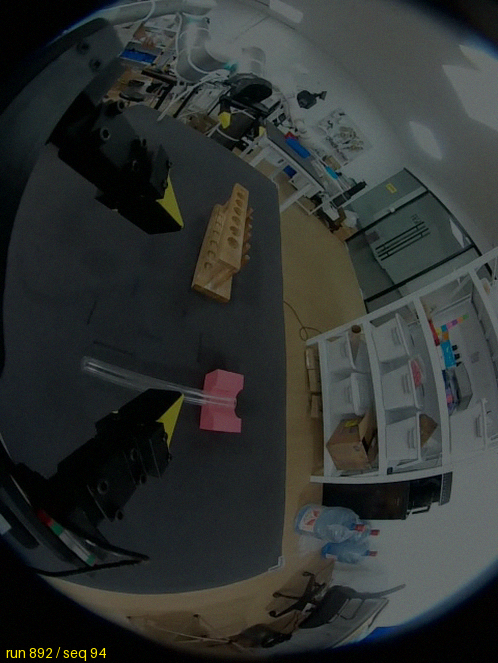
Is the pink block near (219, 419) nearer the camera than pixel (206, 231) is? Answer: yes
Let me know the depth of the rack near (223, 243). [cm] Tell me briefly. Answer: I'd estimate 29.9 centimeters.
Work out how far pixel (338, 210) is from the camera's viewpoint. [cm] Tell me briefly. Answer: Close to 368.8 centimeters.
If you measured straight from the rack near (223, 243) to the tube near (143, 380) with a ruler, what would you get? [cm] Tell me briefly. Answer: That's roughly 21.4 centimeters.
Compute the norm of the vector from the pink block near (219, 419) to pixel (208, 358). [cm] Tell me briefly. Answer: I'd say 10.0 centimeters.
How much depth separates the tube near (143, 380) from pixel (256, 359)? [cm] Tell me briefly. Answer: It's 14.2 centimeters deeper.
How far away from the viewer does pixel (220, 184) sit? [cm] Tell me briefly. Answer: The camera is 51.7 centimeters from pixel (220, 184).
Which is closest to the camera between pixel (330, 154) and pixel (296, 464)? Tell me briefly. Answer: Closer: pixel (296, 464)
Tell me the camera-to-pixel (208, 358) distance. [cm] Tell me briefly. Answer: I'd say 31.6 centimeters.
